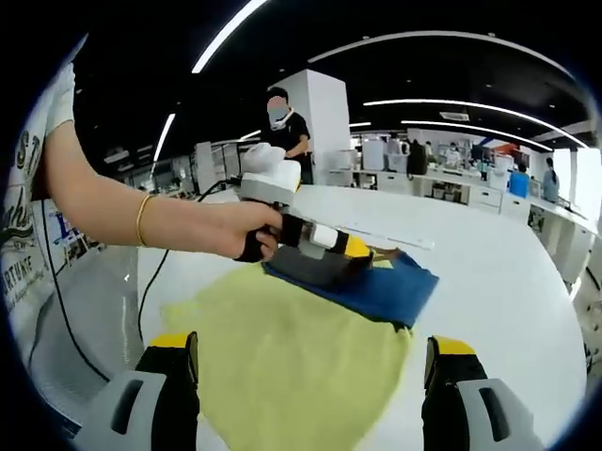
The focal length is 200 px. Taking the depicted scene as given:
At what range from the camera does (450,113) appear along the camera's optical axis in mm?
3686

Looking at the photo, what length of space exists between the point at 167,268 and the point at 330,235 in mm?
466

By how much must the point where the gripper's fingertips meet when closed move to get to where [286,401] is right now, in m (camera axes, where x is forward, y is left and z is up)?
(0.028, 0.035, -0.104)

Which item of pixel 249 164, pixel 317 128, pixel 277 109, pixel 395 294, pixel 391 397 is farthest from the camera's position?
pixel 317 128

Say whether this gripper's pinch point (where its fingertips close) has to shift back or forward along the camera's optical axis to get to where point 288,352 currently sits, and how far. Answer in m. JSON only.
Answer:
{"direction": "forward", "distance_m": 0.089}

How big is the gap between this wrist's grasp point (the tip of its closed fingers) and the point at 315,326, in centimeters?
13.8

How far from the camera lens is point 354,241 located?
0.790ft

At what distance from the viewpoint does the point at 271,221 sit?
209 millimetres

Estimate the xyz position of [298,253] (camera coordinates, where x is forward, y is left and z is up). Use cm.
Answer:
(44.5, 2.4, -1.9)

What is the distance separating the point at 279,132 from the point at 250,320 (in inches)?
63.91

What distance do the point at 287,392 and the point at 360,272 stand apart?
0.248 metres

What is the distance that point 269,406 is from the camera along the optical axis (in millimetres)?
150

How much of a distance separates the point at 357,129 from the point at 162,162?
19.681ft

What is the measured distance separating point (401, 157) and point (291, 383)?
2486 mm

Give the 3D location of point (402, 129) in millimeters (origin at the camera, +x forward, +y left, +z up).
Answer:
(4946, -2863, 3583)

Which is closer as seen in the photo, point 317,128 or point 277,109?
point 277,109

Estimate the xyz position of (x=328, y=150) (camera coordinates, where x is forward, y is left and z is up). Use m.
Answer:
(2.836, -0.297, 1.453)

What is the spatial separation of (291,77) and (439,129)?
483.2 centimetres

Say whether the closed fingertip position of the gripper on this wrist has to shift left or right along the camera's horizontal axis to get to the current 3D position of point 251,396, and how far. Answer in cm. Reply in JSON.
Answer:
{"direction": "left", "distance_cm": 7.3}

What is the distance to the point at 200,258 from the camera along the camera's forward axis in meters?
0.472

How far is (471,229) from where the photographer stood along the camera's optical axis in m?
0.498

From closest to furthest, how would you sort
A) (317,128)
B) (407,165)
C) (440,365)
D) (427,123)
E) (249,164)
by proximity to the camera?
(440,365) → (249,164) → (407,165) → (317,128) → (427,123)

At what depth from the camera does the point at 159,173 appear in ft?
13.618

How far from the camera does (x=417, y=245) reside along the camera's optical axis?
44.0 cm

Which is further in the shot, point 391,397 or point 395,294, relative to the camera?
point 395,294

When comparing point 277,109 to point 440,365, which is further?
point 277,109

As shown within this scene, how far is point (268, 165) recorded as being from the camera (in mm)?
205
